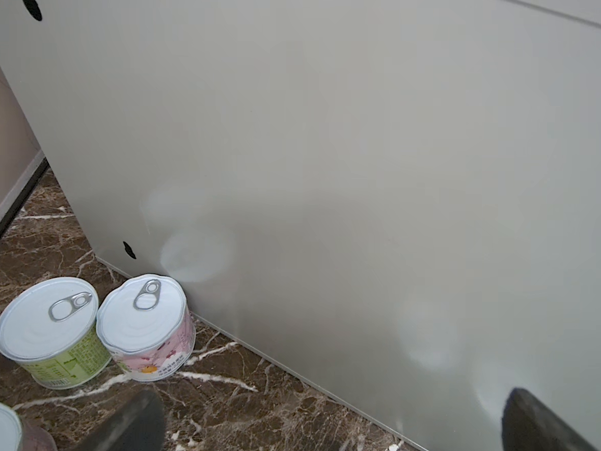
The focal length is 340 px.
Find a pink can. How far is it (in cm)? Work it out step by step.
Pixel: (146, 332)
Endpoints: (121, 286), (178, 367)
Span in the image = sqrt((178 - 121)^2 + (367 - 286)^2) = 99 px
Real span ≈ 9.1 cm
Depth = focal length * real span / span in the image = 340 * 9.1 / 99 = 31.3 cm
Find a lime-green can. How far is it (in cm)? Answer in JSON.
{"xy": [45, 327], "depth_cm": 29.5}
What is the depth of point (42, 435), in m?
0.278
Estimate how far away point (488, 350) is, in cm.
20.0
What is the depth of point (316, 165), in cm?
17.5
